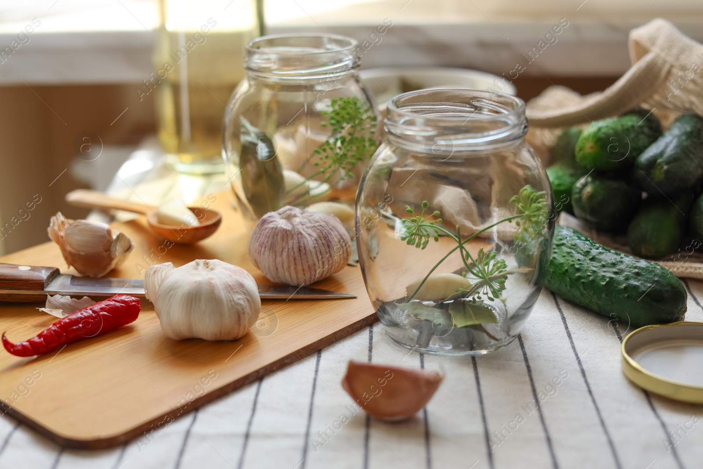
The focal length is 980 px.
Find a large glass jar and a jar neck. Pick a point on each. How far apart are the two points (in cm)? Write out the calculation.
Large glass jar: pixel (455, 222), depth ≈ 46.1 cm
Jar neck: pixel (455, 121), depth ≈ 43.2 cm
Gap across the image ≈ 4.5 cm
Depth gap = 46.1 - 43.2 = 2.9 cm
Total distance = √(gap across the image² + depth gap²) = √(4.5² + 2.9²) = 5.4 cm
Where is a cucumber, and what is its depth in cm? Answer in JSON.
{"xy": [614, 281], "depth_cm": 48.1}
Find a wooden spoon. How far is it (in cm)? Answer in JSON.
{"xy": [150, 213], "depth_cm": 60.0}
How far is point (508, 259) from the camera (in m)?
0.464
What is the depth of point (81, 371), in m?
0.446
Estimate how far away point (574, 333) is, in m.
0.483
